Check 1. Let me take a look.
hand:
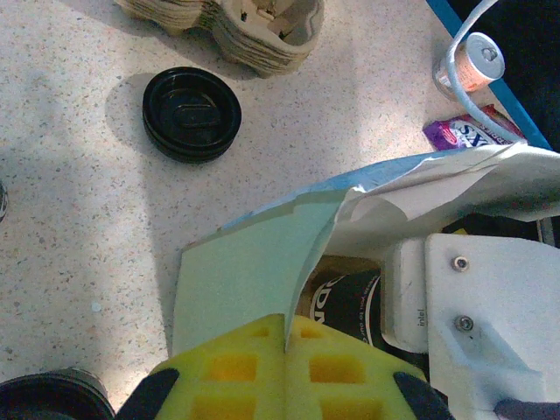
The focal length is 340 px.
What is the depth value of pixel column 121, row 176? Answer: 31.7 centimeters
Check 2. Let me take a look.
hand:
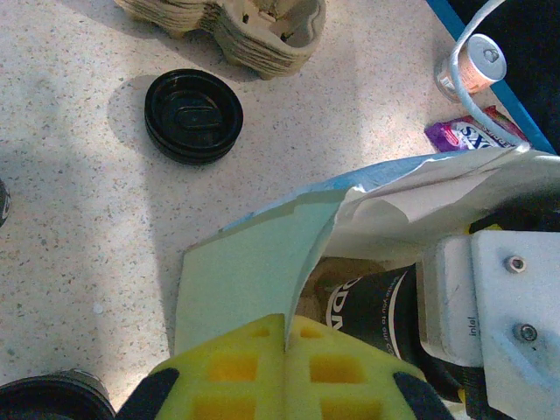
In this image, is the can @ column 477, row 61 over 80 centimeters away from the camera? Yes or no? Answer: no
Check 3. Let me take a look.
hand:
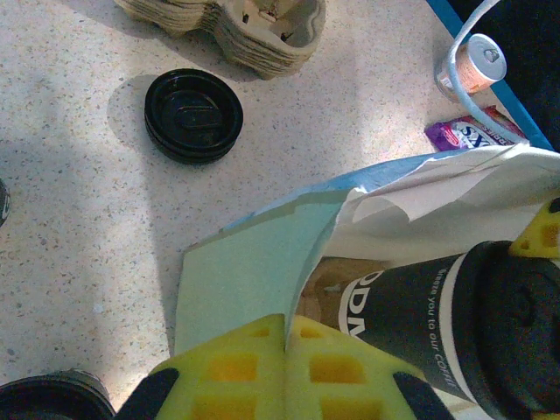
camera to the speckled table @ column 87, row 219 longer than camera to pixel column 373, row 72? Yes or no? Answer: no
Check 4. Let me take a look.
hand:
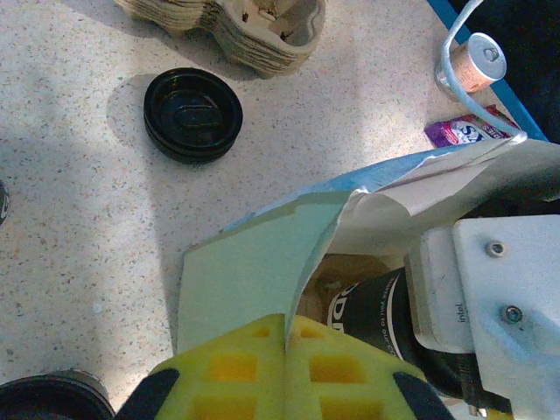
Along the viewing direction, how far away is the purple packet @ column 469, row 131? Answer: 47.0 centimeters
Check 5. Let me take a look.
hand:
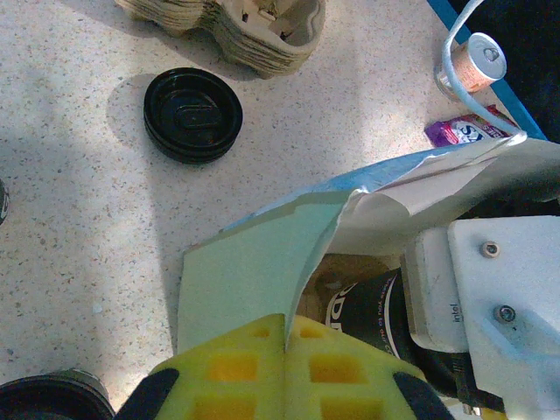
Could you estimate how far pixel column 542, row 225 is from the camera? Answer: 11.1 centimeters
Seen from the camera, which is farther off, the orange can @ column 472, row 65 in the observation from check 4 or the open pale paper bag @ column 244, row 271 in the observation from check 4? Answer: the orange can
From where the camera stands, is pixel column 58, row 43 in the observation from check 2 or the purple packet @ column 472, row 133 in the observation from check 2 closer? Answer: pixel column 58, row 43 in the observation from check 2
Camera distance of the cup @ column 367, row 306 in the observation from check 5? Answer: 23.3 centimeters
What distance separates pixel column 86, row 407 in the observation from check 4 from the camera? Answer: 17.4 centimeters
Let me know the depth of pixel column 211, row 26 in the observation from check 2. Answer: 33.4 centimeters
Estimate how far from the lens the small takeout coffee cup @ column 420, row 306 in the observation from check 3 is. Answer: 18.4 centimeters
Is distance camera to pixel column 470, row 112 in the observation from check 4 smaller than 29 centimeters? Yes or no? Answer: no
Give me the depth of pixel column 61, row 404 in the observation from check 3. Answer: 16.8 centimeters
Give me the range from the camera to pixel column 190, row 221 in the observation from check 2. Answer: 33.2 centimeters
